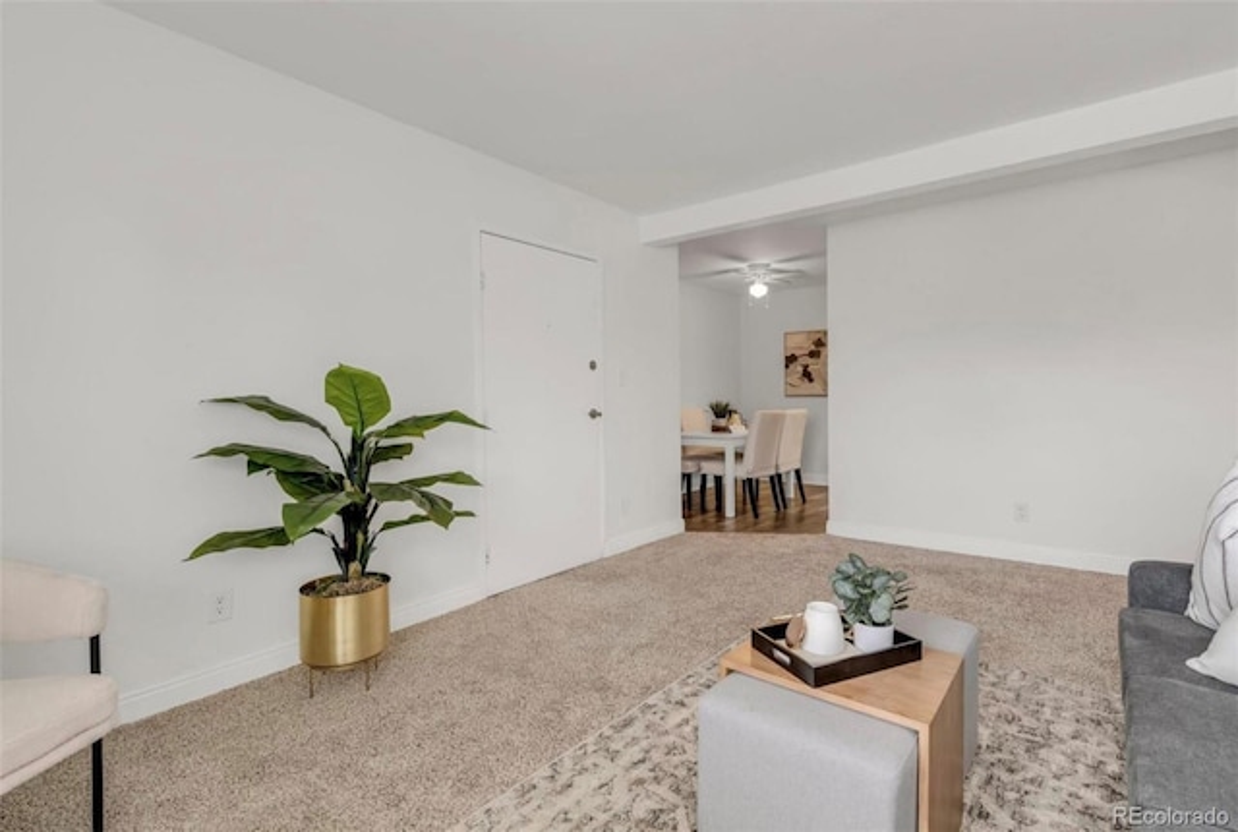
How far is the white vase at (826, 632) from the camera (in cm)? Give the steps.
Edges: (824, 600), (824, 657)
Physical span ≈ 12.8 cm
Apparent span = 657 - 600 = 57 px
Focal length ≈ 610 px
Distance from the camera = focal length × physical span / apparent span = 610 × 12.8 / 57 = 137.0 cm
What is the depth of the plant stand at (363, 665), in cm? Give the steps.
Edges: (306, 676), (378, 667)
Physical span ≈ 26.0 cm
Apparent span = √((378 - 306)² + (676 - 667)²) = 73 px
Distance from the camera = focal length × physical span / apparent span = 610 × 26.0 / 73 = 217.3 cm
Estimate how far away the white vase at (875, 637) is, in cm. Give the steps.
Edges: (851, 637), (893, 637)
Physical span ≈ 9.6 cm
Apparent span = 893 - 851 = 42 px
Distance from the camera = focal length × physical span / apparent span = 610 × 9.6 / 42 = 139.4 cm
